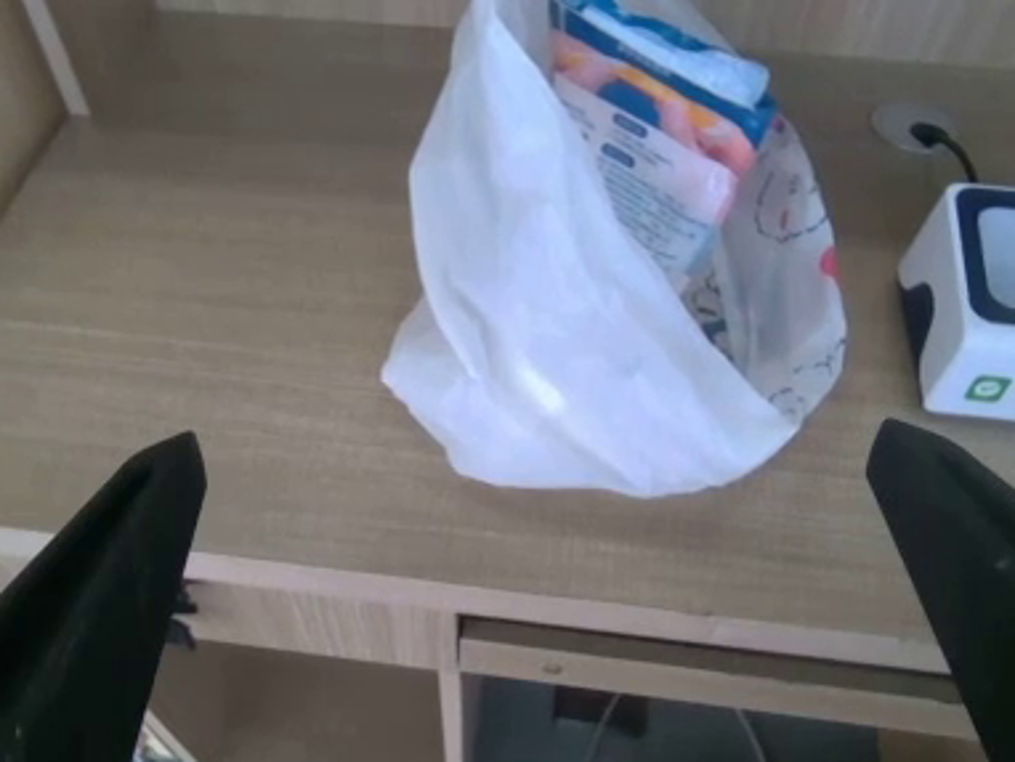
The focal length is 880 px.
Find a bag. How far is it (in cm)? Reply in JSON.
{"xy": [561, 373], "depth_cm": 37.8}
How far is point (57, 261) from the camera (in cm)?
51.0
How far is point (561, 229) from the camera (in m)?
0.368
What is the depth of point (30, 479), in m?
0.427
